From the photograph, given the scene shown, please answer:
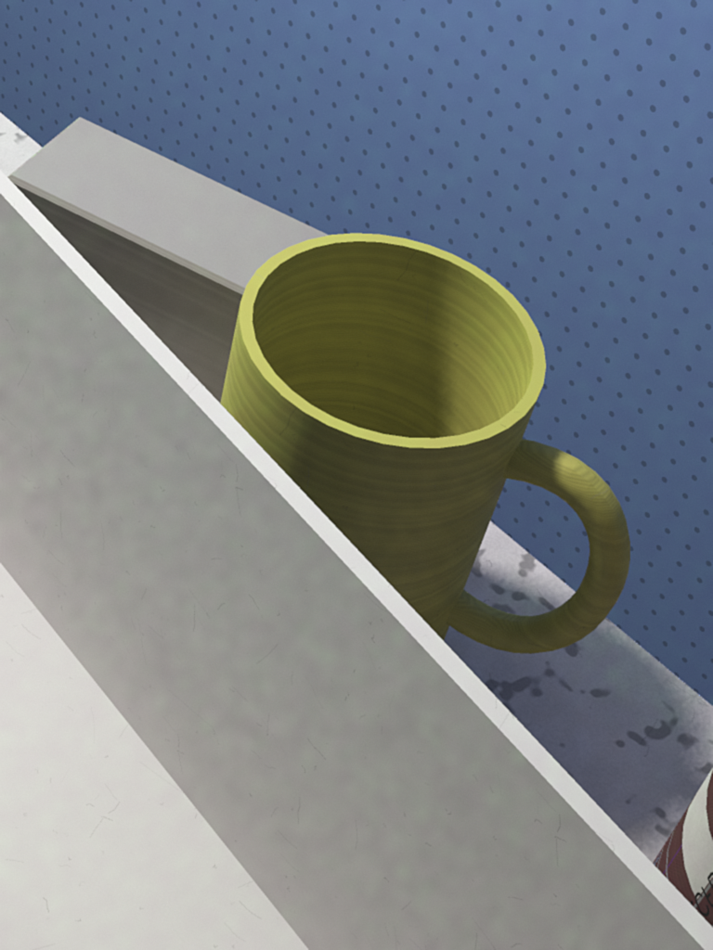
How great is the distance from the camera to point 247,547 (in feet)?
1.133

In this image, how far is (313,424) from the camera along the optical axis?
372mm

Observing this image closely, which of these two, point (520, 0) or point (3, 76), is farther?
point (3, 76)

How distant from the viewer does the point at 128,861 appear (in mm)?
398

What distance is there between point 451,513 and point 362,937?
3.84 inches

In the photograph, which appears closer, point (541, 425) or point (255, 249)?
point (255, 249)

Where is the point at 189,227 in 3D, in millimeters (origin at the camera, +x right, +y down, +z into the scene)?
(-47, -69, 472)

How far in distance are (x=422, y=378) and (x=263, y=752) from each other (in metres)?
0.118

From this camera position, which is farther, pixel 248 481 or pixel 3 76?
pixel 3 76

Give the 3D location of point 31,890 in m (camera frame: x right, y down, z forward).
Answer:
(-0.075, 0.096, 0.388)

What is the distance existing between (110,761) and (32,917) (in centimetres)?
4.6

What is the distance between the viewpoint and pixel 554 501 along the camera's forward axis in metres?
0.669

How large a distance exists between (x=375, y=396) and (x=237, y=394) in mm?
71

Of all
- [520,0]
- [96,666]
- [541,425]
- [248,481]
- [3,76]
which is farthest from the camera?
[3,76]

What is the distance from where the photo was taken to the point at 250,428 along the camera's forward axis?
0.389m

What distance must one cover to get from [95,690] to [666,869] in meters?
0.148

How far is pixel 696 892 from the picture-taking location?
0.370 metres

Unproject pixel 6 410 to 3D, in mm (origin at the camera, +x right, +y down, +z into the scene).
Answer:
(-86, -16, 413)

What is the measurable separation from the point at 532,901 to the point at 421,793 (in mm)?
31

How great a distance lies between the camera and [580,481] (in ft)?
1.294

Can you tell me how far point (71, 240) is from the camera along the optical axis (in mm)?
476

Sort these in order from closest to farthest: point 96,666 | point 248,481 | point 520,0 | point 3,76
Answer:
point 248,481, point 96,666, point 520,0, point 3,76

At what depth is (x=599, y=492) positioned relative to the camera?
1.296ft
